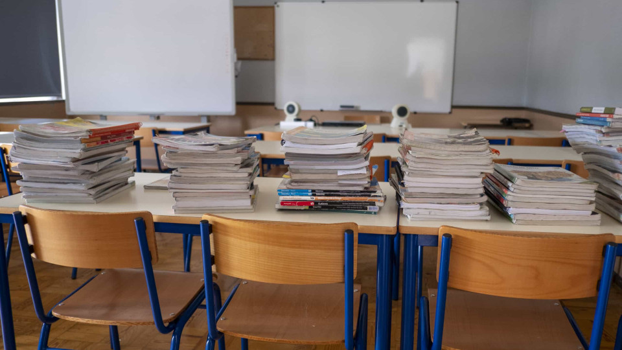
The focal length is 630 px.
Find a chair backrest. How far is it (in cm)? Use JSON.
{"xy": [525, 264], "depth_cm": 150.5}
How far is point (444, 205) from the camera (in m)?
1.73
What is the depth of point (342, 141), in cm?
177.1
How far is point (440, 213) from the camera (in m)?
1.74
